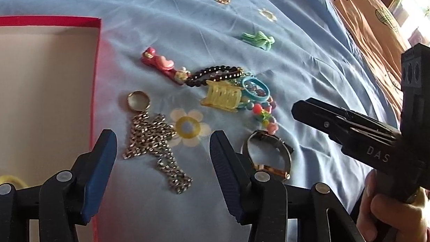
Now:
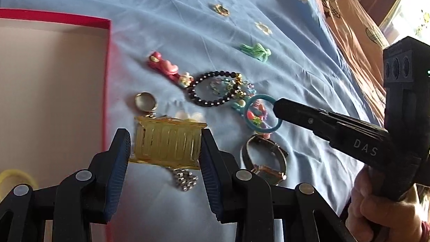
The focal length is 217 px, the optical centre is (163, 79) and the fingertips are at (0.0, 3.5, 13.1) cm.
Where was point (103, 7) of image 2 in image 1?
[96, 5]
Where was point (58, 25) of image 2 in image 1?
[50, 28]
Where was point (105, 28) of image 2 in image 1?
[96, 27]
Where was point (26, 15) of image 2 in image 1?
[19, 21]
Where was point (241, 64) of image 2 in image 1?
[242, 54]
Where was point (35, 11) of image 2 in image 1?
[28, 16]
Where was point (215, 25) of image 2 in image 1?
[214, 15]
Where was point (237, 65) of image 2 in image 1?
[238, 56]
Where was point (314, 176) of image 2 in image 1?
[322, 172]
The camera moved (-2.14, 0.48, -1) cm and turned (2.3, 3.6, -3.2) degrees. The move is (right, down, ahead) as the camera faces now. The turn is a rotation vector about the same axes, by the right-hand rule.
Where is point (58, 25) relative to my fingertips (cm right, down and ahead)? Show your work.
In image 1: (50, 28)
Lens distortion: too large to triangulate
Depth by eye ~ 24.5 cm
Right of the camera ~ -13.3 cm
Down from the camera ~ -6.9 cm
Offset = (right, down, depth) - fingertips = (-13.3, -6.9, 24.5) - (0.0, 3.5, 13.1) = (-13.3, -10.4, 11.4) cm
Would the fingertips close on that exact spot? no
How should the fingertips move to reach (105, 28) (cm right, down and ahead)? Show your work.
In image 1: (96, 27)
Lens distortion: small
With the camera's turn undone = (96, 27) rotated by (-2.3, -3.6, 3.2) degrees = (84, 31)
Disparity in x = 84 - 105 = -21 px
Pixels from centre = 84 - 163 = -79 px
Depth = (focal length * move right - pixels from centre * move ahead) / disparity = (217 * (-2.14) - (-79) * (-1)) / (-21) = (-464.38 - 79) / (-21) = -543.38 / (-21) = 25.9 cm
Right of the camera ~ -7.1 cm
Down from the camera ~ -6.5 cm
Offset = (right, down, depth) - fingertips = (-7.1, -6.5, 25.9) - (0.0, 3.5, 13.1) = (-7.1, -10.0, 12.8) cm
Would the fingertips close on that exact spot? no
